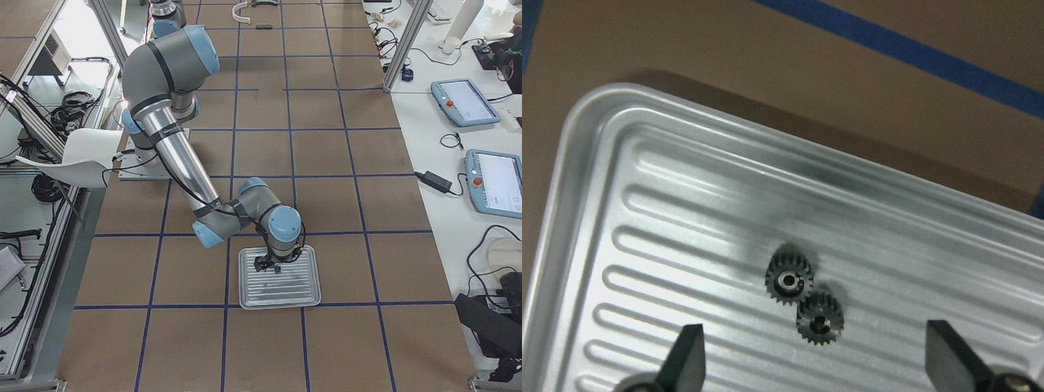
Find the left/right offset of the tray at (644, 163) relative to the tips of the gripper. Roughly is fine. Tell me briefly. Approximately 75 mm to the left.
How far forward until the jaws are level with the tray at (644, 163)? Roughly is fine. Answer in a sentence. The tray at (644, 163) is 18 mm ahead.
